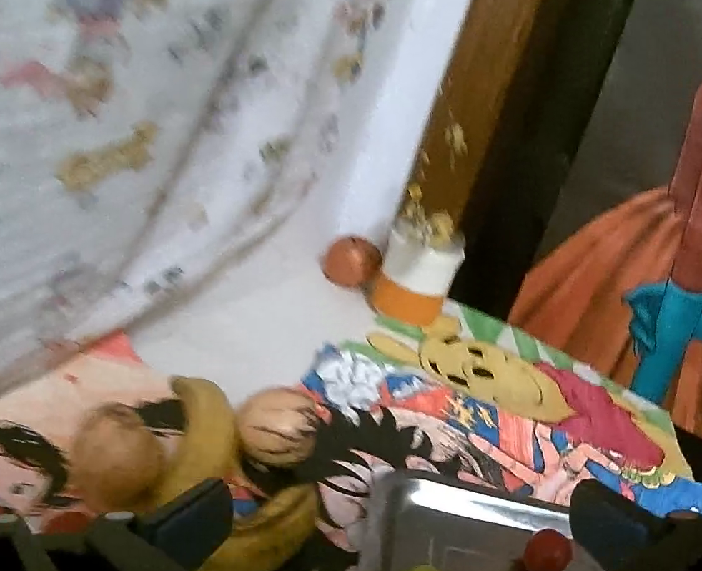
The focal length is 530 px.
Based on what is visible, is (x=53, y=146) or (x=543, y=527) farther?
(x=543, y=527)

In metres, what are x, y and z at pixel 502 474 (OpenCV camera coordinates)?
(0.112, 0.139, 0.364)

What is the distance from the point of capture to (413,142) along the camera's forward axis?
636 mm

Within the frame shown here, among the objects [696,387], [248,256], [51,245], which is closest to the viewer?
[51,245]

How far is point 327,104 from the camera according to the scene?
471mm

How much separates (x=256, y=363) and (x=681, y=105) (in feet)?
2.312

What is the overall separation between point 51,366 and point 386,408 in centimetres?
25.1

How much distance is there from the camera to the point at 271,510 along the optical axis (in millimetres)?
249

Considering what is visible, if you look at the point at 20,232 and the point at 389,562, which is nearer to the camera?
the point at 20,232

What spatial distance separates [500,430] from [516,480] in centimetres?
4.5

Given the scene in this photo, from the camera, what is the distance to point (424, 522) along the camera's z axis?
30.4 centimetres

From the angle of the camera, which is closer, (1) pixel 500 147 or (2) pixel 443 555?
(2) pixel 443 555

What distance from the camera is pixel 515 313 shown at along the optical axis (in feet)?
2.773

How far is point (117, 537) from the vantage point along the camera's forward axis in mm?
82

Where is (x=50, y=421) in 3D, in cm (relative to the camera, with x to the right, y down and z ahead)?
(-19.0, 7.8, 28.4)

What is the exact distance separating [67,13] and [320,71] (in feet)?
0.859

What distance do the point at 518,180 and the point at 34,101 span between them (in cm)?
72.1

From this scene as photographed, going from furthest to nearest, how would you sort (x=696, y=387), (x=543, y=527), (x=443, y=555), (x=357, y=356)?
1. (x=696, y=387)
2. (x=357, y=356)
3. (x=543, y=527)
4. (x=443, y=555)

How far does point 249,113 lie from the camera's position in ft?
1.280

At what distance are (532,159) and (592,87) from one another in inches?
6.01

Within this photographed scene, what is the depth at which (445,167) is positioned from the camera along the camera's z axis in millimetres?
621

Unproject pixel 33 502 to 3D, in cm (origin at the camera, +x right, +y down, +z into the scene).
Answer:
(-17.3, 10.8, 22.9)

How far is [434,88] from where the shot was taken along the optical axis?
0.612m
